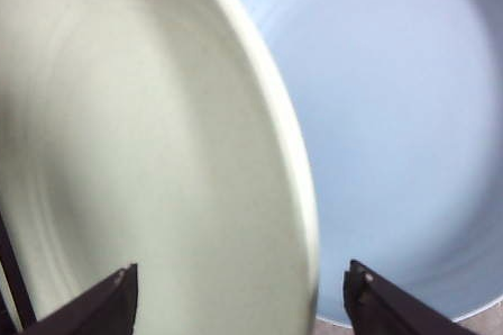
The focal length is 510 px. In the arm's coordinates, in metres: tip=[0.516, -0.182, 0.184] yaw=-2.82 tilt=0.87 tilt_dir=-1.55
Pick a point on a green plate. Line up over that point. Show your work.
Green plate: pixel (124, 130)
Spot straight below the gripper: (207, 306)
Error right in the image ~ -0.031 m
Error up in the image ~ 0.064 m
Image right, in the arm's axes = (cos(yaw), sin(yaw)) = (cos(-2.82), sin(-2.82)) = (-0.949, -0.316)
Image up, in the arm's axes = (-sin(yaw), cos(yaw)) = (0.316, -0.949)
Move = error right * image right + error up * image up = -0.031 * (-0.949, -0.316) + 0.064 * (0.316, -0.949) = (0.050, -0.051) m
Goal = tip + move = (0.516, -0.182) + (0.050, -0.051) = (0.566, -0.233) m
Length of the move = sqrt(0.050**2 + (-0.051)**2) = 0.071 m
Lined up to begin with (within 0.02 m)? 0.071 >= 0.02, so no
